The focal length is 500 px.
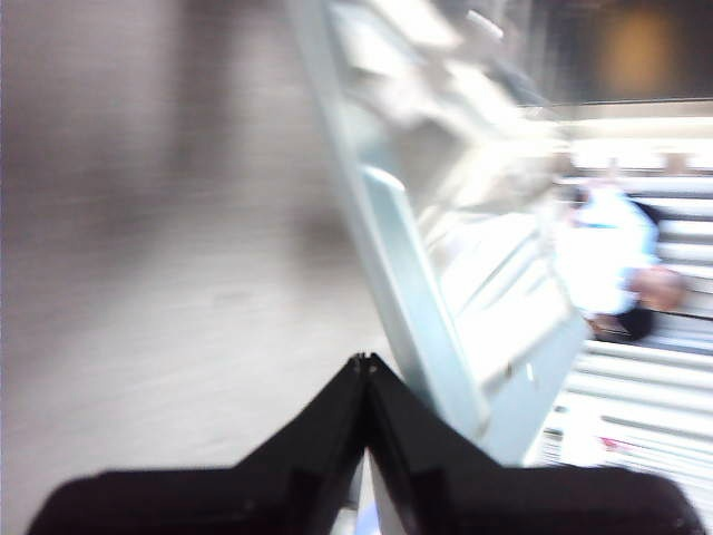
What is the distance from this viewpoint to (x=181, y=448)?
7.27 inches

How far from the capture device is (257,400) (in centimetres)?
21.9

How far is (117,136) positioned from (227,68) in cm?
5.0

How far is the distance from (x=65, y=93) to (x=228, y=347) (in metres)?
0.10

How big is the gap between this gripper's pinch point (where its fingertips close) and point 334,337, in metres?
0.14

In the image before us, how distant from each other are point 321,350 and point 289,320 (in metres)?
0.04

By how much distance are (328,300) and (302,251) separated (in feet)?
0.12

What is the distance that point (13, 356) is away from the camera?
0.435ft

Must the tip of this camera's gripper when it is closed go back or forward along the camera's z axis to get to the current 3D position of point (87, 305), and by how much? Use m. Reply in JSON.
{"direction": "forward", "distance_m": 0.025}

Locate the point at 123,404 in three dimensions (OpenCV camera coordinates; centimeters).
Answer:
(-7.7, 4.3, 16.2)

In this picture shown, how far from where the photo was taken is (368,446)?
0.375 ft

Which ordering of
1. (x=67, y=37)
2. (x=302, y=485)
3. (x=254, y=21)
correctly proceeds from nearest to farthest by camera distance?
1. (x=302, y=485)
2. (x=67, y=37)
3. (x=254, y=21)

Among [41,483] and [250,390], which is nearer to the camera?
[41,483]

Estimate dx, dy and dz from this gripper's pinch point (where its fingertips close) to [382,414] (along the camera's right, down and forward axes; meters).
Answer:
(0.002, -0.002, -0.026)

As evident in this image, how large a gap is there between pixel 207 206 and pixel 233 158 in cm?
2.1

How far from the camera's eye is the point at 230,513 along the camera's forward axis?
52 mm

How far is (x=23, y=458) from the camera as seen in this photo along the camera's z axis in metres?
0.14

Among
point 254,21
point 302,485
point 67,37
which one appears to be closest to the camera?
point 302,485

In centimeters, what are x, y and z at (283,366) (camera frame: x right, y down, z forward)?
(-3.7, 4.5, 23.2)

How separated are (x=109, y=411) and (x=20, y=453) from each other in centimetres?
2.6

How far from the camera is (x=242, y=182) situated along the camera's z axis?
0.633ft

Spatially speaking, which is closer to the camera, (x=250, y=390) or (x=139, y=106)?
(x=139, y=106)

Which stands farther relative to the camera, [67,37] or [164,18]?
[164,18]

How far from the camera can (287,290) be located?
227mm

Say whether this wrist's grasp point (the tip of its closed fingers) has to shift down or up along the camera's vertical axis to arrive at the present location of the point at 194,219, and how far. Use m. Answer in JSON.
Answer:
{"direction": "up", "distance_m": 0.047}

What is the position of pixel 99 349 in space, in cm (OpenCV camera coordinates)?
(-7.9, 2.4, 15.2)

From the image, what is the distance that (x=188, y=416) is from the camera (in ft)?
0.61
